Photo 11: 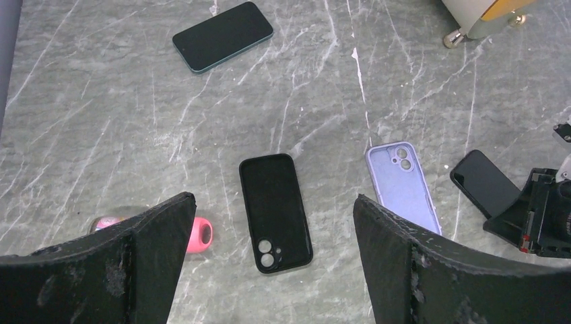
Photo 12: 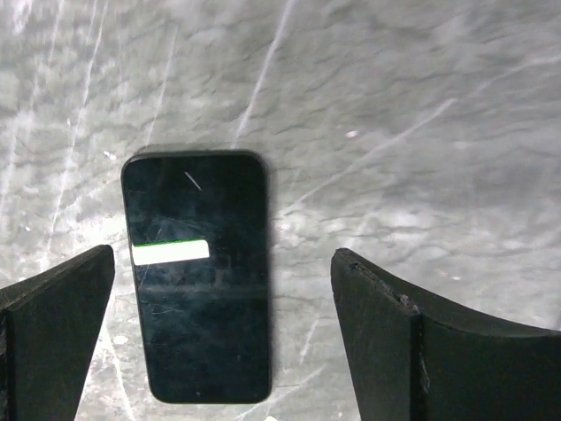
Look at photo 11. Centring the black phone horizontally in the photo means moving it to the left.
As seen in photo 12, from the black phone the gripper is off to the right.
